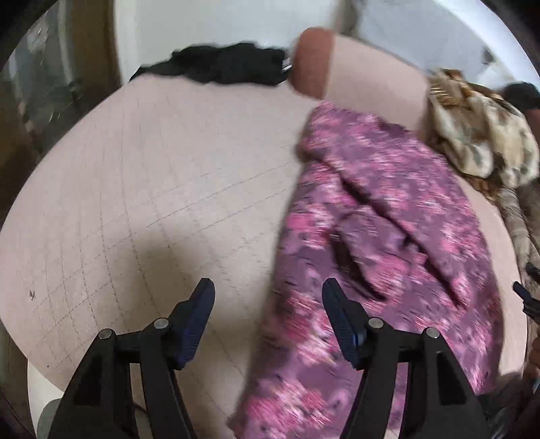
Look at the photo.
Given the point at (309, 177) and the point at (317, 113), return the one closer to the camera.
the point at (309, 177)

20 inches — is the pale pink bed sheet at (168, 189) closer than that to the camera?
yes

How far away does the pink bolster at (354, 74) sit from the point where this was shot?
16.3 inches

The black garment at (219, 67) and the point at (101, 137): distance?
12.2 inches

